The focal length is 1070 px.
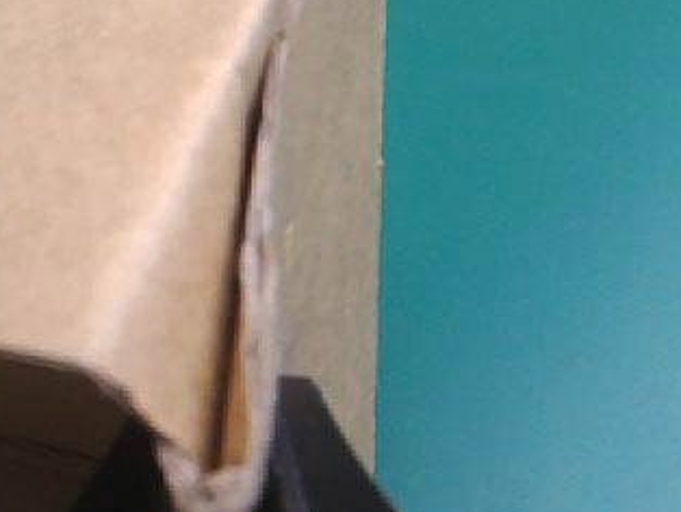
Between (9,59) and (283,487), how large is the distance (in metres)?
0.05

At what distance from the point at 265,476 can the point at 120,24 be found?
0.04 meters

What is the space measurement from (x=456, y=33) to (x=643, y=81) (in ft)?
0.19

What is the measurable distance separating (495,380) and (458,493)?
0.103 ft

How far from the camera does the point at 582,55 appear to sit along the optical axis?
341mm

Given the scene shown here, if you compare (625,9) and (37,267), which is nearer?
(37,267)

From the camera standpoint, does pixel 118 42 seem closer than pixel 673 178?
Yes

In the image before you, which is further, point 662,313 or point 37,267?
point 662,313

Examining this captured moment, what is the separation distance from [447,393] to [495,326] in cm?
2.4

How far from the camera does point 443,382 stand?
0.915 ft

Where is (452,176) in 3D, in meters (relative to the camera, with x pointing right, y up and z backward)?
(0.032, 0.023, -0.317)

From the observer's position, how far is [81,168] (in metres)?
0.09

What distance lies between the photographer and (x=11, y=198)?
8.7 cm

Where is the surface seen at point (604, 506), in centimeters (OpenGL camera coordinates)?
(5.9, -5.6, -25.9)

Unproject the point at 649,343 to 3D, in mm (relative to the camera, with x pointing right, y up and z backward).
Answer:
(76, -21, -282)

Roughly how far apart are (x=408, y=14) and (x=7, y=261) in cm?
28.9

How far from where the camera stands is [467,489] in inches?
10.34

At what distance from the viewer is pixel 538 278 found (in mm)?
295

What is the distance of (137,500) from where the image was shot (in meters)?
0.09

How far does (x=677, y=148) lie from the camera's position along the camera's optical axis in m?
0.32

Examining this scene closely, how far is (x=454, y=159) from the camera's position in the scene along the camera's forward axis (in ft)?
1.05
